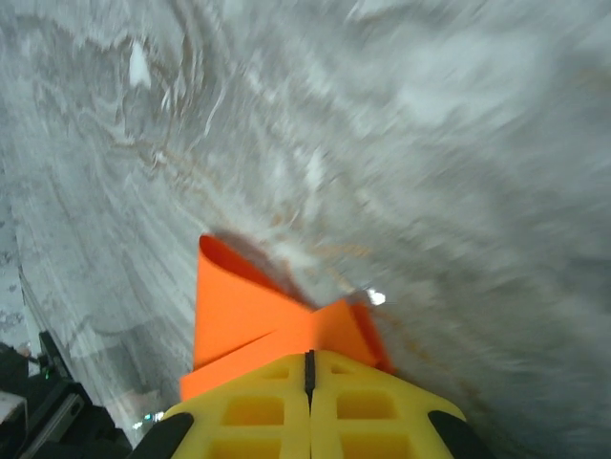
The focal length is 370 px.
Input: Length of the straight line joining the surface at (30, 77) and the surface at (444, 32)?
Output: Approximately 14.1 in.
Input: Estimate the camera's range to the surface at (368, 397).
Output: Close to 2.8 in.
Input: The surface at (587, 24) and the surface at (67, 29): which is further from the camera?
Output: The surface at (67, 29) is deeper.
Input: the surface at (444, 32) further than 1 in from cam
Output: Yes
